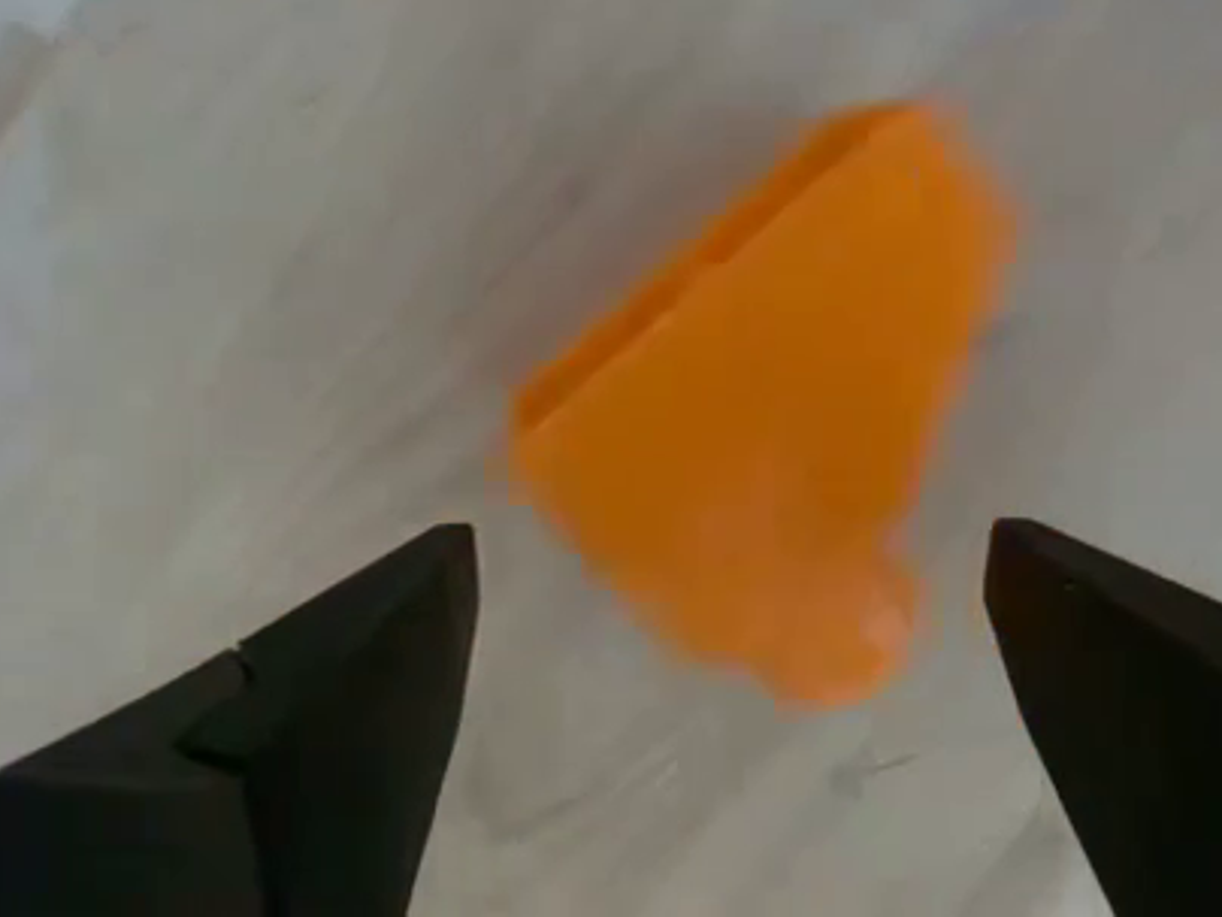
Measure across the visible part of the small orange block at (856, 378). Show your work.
Physical span ≈ 7.6 cm
Edge pixels: (632, 603), (1011, 224)
Span in pixels = √((1011 - 632)² + (603 - 224)²) = 536 px
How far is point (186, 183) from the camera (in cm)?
12.7
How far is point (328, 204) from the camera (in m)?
0.13
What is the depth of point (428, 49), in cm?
12.7
